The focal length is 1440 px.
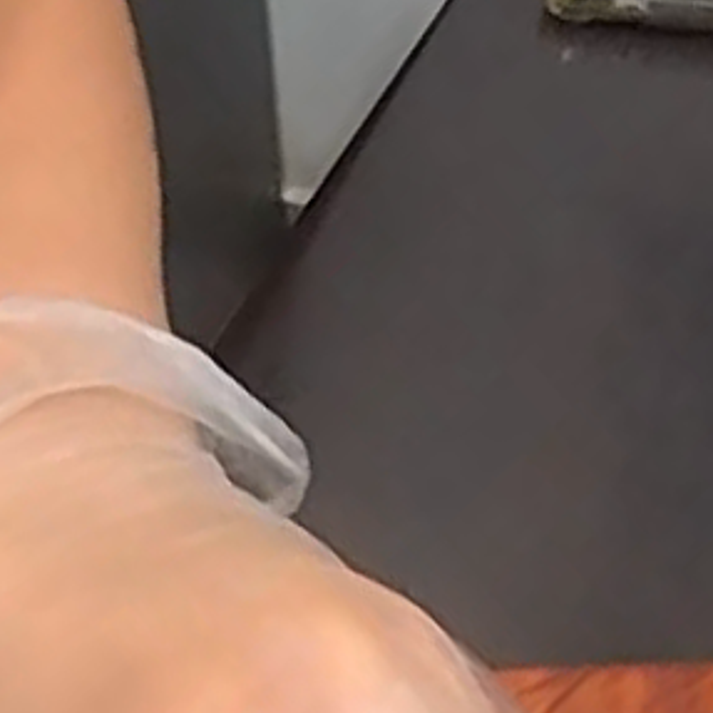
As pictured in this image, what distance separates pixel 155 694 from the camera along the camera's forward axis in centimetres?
16.5

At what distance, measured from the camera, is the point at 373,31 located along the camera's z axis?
110.4 centimetres

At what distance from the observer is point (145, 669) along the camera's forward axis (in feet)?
0.555

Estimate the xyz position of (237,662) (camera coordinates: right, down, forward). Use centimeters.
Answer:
(-1.3, 3.4, 16.8)

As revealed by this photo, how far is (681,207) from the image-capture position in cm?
38.8

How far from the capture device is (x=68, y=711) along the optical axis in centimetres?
16.8

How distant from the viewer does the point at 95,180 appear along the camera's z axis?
0.303 m

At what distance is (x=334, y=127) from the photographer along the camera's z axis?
3.728ft

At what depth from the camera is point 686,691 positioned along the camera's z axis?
0.238 m

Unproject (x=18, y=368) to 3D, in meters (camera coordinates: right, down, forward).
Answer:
(-0.052, 0.001, 0.233)

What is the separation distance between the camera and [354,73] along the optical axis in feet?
3.681

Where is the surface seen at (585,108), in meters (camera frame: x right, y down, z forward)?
(0.066, -0.072, 0.409)

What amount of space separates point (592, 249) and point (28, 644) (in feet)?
0.782
